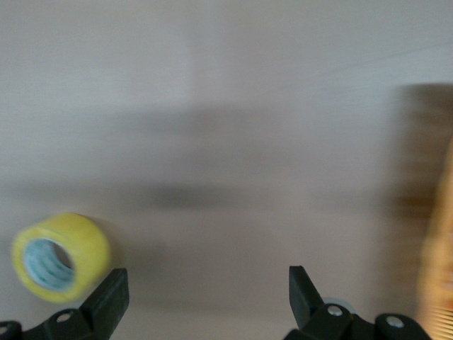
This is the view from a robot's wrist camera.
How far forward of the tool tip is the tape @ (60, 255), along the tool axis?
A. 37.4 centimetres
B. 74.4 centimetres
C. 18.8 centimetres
C
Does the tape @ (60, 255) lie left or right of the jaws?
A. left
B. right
A
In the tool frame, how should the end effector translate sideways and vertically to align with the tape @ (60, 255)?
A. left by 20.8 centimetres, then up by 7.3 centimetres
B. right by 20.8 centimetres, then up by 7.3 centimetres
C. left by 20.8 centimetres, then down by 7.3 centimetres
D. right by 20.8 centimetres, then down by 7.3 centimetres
C
